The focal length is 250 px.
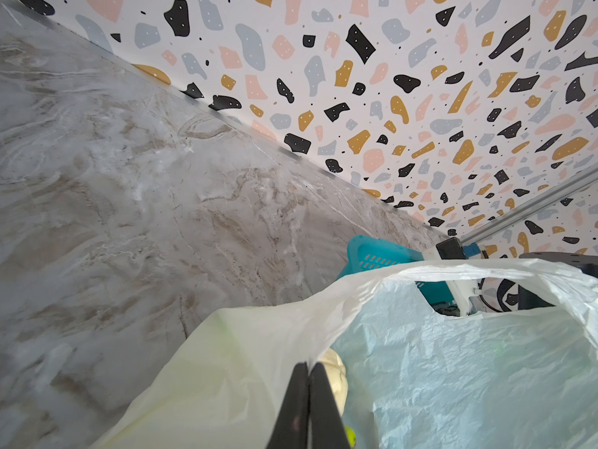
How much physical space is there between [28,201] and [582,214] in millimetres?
1037

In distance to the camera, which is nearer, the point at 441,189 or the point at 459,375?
the point at 459,375

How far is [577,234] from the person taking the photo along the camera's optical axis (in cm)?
60.7

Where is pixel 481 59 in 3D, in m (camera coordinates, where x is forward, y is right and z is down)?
(0.418, 0.307, -0.258)

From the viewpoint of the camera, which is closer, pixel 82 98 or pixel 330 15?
pixel 82 98

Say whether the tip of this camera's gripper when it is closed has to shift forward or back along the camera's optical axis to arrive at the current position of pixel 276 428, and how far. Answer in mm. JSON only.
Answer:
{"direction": "back", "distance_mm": 27}

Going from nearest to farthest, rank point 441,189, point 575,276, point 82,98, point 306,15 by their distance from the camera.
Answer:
point 575,276, point 82,98, point 306,15, point 441,189

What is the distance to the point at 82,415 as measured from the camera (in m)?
0.187

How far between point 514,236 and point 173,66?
935 millimetres

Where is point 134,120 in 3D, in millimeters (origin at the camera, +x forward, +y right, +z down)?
(343, -210, -124)

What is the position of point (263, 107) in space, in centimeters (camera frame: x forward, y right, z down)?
(47.0, -6.3, -19.7)

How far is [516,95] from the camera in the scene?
1.526 ft

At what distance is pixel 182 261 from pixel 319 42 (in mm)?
357

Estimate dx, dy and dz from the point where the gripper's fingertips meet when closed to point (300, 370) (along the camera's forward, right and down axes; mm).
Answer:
(-6, -4, -8)

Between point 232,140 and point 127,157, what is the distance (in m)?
0.158

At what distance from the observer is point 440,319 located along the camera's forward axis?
0.212 metres

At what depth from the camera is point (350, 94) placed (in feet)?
1.505

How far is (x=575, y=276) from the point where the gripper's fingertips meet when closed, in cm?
17.8

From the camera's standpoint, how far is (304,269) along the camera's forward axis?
372mm

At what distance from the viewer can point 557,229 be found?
2.107 ft

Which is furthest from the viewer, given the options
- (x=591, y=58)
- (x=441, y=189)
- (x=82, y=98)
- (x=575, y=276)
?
(x=441, y=189)

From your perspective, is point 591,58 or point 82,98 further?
point 591,58

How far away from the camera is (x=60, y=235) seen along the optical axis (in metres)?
0.236

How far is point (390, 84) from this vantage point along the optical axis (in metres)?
0.447

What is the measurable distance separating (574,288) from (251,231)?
316 millimetres

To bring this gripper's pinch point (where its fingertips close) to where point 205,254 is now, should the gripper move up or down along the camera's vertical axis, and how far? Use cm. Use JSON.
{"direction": "up", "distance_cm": 2.1}

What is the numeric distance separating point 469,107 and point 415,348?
0.476 m
